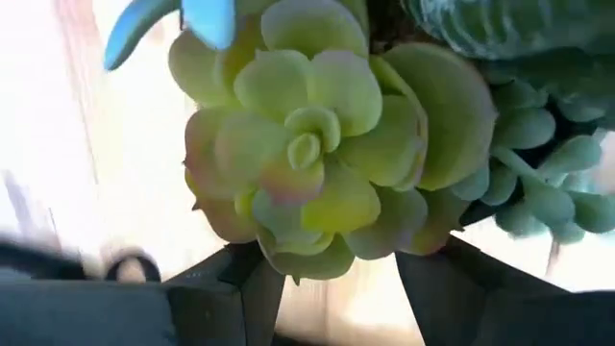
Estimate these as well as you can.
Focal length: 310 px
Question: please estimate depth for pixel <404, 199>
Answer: Around 65 millimeters.

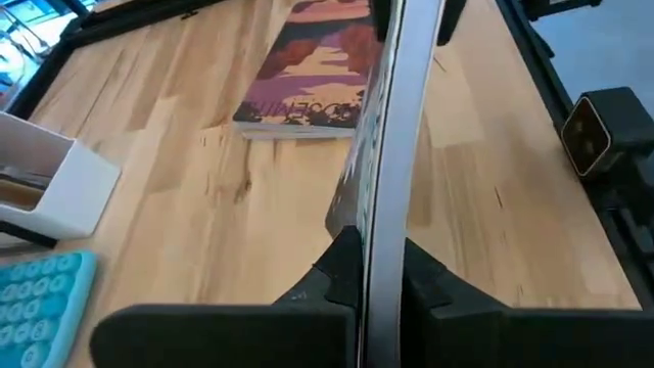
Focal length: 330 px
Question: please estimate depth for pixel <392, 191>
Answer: Around 69 millimeters.

